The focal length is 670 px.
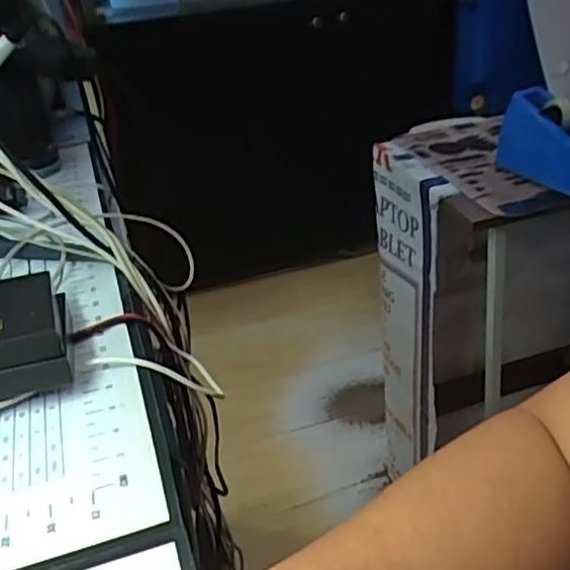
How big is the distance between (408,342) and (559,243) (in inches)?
12.81

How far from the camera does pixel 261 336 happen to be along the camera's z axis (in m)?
1.72

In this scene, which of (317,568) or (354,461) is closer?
(317,568)

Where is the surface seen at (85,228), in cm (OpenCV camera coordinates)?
(-14.7, -4.1, 50.8)

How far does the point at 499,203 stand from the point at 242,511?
30.49 inches

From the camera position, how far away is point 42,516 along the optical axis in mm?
317

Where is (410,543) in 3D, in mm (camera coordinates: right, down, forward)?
(50, 103, 263)

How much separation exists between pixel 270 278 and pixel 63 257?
1.40 metres

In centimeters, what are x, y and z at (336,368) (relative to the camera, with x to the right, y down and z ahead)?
(12.0, 19.6, 156.9)

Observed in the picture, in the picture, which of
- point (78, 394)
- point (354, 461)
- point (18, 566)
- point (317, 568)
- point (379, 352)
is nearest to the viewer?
point (317, 568)

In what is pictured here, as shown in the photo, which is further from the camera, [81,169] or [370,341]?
[370,341]

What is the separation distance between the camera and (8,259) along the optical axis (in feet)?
1.78

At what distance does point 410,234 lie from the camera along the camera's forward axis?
34.90 inches

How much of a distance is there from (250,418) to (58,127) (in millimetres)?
783

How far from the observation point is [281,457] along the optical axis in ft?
4.40

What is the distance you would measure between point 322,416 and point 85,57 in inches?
36.88

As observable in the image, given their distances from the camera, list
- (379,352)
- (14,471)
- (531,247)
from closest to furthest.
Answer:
(14,471) → (531,247) → (379,352)

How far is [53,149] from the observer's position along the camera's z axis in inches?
28.59

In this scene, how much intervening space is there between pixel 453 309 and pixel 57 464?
0.86 m

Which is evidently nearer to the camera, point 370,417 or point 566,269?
point 566,269

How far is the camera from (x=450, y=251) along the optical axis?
1049mm

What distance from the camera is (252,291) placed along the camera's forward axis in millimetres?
1885

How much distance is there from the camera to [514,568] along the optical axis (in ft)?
0.88
